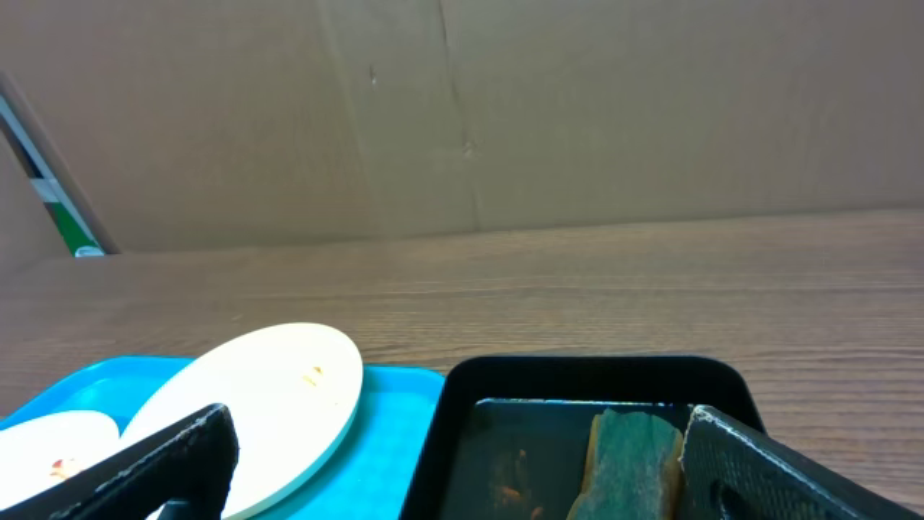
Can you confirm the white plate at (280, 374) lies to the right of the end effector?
No.
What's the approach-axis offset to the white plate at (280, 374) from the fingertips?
25.9 centimeters.
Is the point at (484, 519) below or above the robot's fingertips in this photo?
Below.
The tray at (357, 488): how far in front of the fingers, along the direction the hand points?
14.3 centimeters.
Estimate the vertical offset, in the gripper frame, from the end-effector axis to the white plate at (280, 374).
Down 19.3 centimeters.
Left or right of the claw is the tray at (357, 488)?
Left.
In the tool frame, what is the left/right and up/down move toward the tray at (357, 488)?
Left 6.7 centimeters, then down 19.3 centimeters.
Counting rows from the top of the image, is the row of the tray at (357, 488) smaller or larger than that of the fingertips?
Larger.
